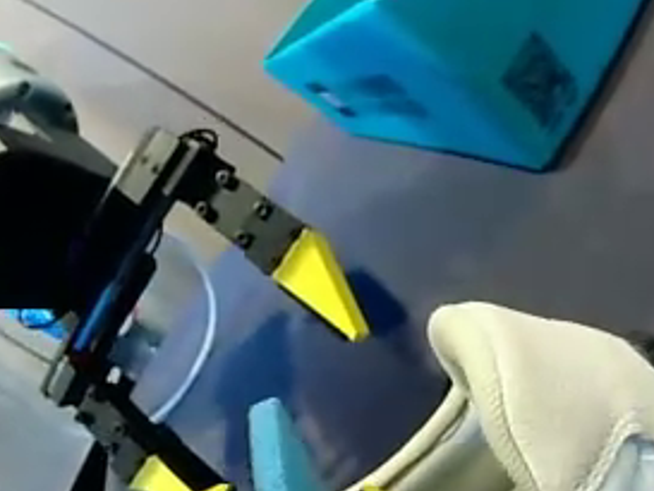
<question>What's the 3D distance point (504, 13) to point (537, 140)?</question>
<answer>Roughly 3.0 inches.</answer>
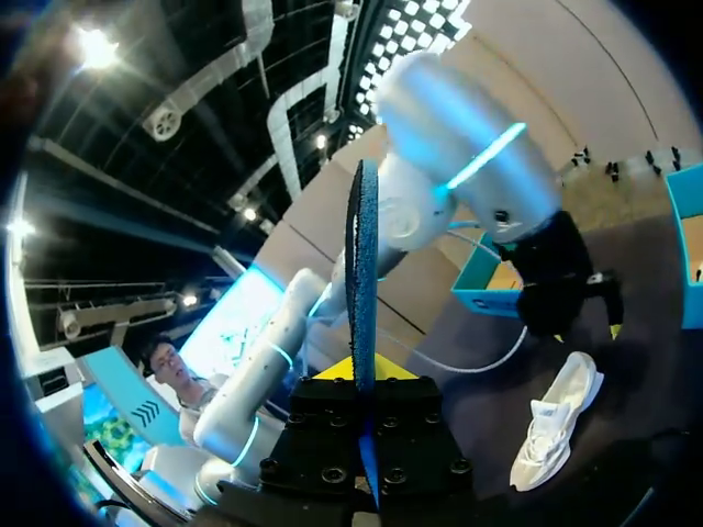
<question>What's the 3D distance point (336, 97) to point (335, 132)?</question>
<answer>Roughly 41.6 inches.</answer>
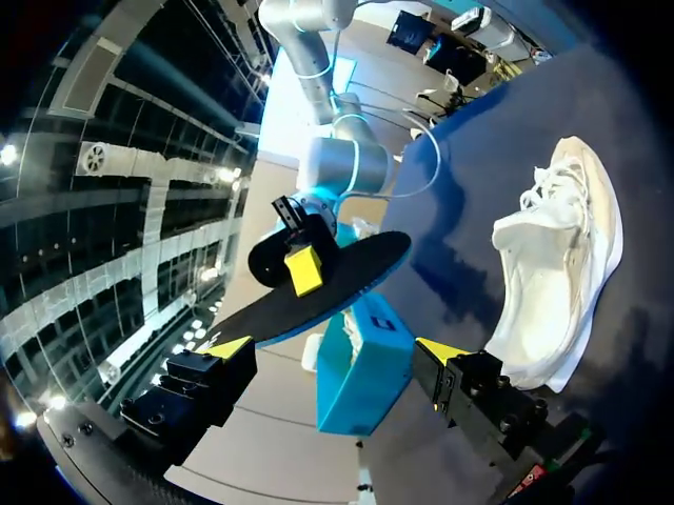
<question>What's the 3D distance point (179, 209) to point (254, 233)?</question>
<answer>Roughly 137.2 inches.</answer>
